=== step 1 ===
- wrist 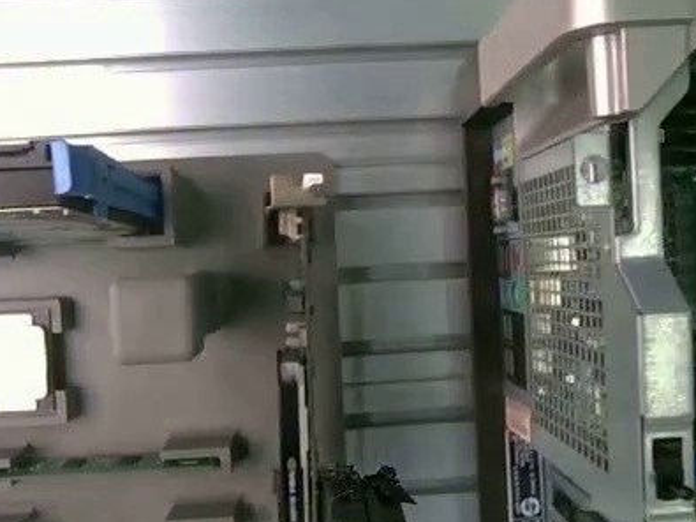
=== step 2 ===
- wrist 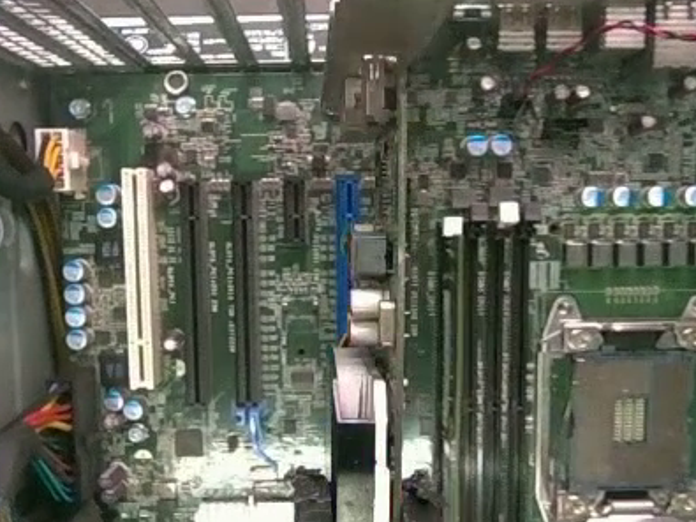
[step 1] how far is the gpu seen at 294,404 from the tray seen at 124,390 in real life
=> 4.9 inches.
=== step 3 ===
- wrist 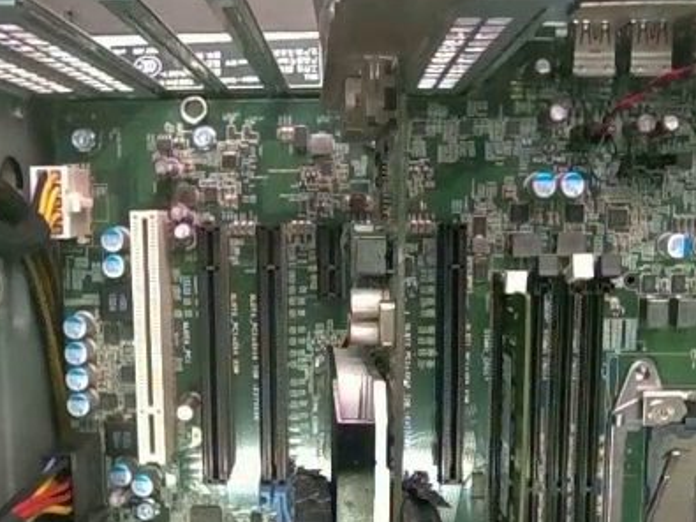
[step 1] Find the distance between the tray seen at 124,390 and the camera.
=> 14.5 inches.
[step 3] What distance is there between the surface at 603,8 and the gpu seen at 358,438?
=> 5.9 inches.
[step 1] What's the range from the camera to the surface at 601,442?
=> 9.7 inches.
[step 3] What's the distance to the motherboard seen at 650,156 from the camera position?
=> 8.9 inches.
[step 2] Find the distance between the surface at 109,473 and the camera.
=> 10.8 inches.
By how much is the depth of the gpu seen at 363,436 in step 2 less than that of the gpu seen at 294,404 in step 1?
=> 6.3 inches.
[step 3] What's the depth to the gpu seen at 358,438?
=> 5.1 inches.
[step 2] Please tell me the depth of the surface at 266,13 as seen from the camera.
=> 8.1 inches.
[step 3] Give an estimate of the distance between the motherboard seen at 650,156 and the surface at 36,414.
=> 8.7 inches.
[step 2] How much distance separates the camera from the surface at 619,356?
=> 11.2 inches.
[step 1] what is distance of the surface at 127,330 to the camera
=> 9.0 inches.
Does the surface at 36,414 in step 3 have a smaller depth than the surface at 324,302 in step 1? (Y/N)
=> Y.
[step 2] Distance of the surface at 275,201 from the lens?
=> 10.9 inches.
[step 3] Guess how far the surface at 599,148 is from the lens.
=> 9.3 inches.
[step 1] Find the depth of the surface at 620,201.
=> 9.1 inches.
